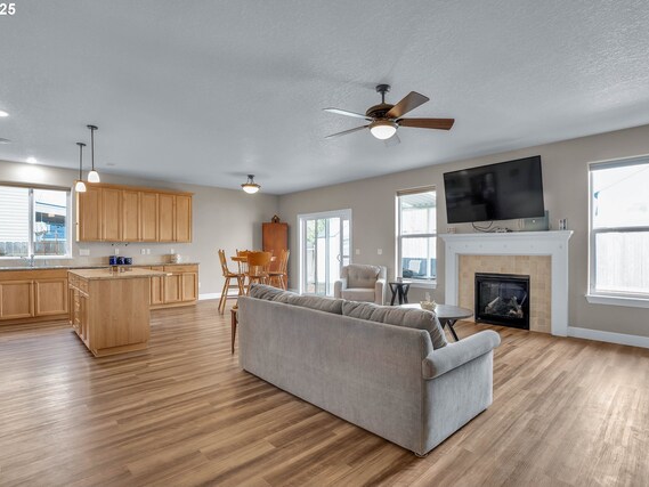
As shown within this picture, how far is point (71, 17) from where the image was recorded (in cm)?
228

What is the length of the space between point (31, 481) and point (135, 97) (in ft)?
10.2

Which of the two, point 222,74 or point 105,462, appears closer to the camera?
point 105,462

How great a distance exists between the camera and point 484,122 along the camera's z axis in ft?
13.6

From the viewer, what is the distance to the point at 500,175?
525cm

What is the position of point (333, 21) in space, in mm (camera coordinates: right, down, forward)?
(60, -1448, 2318)

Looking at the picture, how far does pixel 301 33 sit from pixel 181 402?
2884mm

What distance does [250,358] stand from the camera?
3.38 metres

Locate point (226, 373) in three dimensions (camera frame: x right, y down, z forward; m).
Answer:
(-0.94, 1.24, 3.42)

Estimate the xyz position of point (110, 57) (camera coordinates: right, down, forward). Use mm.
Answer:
(-1643, -1426, 2750)

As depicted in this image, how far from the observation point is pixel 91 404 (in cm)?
278

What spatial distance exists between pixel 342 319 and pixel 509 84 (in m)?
2.59

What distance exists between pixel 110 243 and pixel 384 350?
6.68m

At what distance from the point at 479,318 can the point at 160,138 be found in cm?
542

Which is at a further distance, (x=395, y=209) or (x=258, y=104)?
(x=395, y=209)

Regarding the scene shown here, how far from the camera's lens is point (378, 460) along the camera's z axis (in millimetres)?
2059

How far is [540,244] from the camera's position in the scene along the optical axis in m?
4.98

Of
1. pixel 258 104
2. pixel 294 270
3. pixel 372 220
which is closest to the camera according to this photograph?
pixel 258 104

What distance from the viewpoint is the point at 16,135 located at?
462 cm

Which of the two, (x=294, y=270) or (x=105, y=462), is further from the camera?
(x=294, y=270)

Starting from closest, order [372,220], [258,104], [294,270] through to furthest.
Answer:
[258,104] < [372,220] < [294,270]

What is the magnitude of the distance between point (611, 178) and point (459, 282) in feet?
8.18

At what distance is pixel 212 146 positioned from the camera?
5156mm
